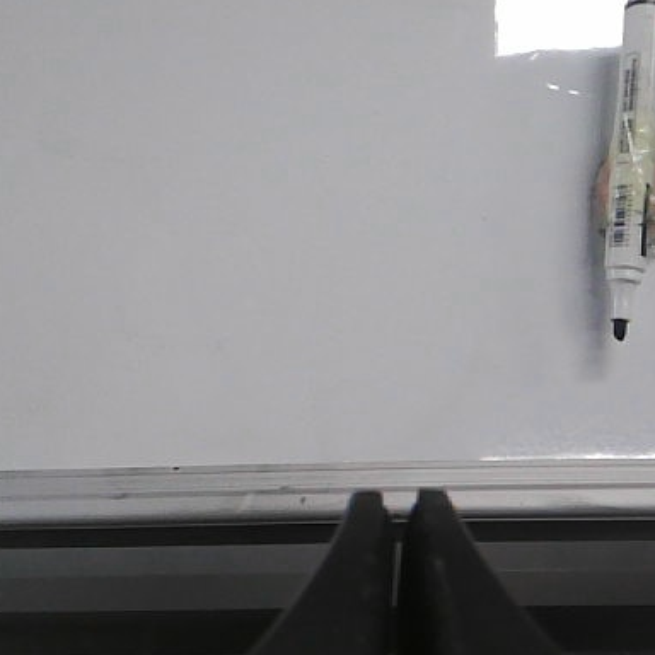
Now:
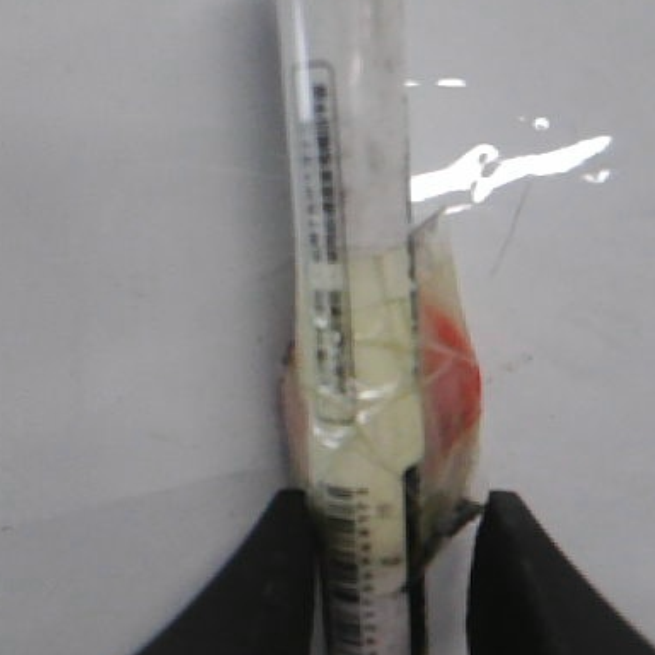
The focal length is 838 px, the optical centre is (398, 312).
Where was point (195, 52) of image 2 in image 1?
[579, 66]
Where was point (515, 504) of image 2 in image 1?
on the gripper
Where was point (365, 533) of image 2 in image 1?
[630, 200]
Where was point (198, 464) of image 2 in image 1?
[556, 208]
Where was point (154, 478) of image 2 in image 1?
[539, 210]
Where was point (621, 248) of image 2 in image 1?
out of view
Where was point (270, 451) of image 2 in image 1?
[584, 208]
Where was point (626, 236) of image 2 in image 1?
out of view
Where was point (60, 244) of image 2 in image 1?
[521, 122]
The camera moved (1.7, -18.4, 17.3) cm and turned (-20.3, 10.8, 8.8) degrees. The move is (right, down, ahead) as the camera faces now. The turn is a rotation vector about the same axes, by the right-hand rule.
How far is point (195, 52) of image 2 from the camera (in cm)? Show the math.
Same point in image 1: (579, 66)
Lens distortion: small
Without the rotation = (579, 66) rotated by (20.3, -10.8, -8.8) degrees = (365, -320)
Shift in y = -320 − 52 = -372 px
Pixels from centre = -320 − 312 = -632 px
Depth = (focal length × move down − pixels from centre × move ahead) / shift = (838 × (-18.4) − (-632) × 17.3) / (-372) = (-15419.2 − (-10933.6)) / (-372) = -4485.6 / (-372) = 12.1 cm
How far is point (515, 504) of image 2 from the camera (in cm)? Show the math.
Same point in image 1: it moves with the camera, so can't triangulate
Depth ≈ 11.1 cm
